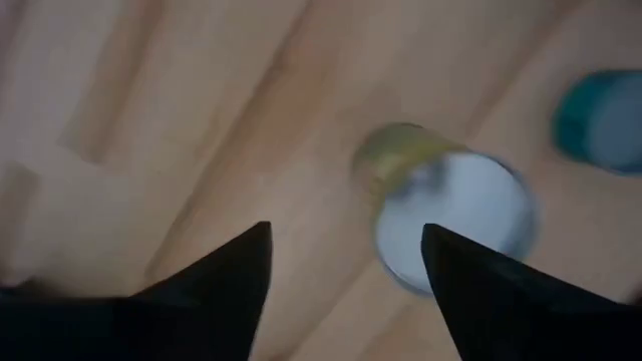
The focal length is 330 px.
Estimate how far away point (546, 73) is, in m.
0.21
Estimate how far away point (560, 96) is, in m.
0.22
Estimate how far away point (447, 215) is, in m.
0.14
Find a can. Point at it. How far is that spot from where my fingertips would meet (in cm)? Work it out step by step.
Where the fingertips would meet: at (353, 240), depth ≈ 11.0 cm
Can: at (428, 182), depth ≈ 13.2 cm
Ahead = object depth - fingertip depth = 13.2 - 11.0 = 2.2 cm
Right of the fingertips ≈ 3.3 cm
Down from the fingertips ≈ -2.0 cm
Distance = √(ahead² + right² + down²) = √(2.2² + 3.3² + (-2.0)²) = 4.4 cm
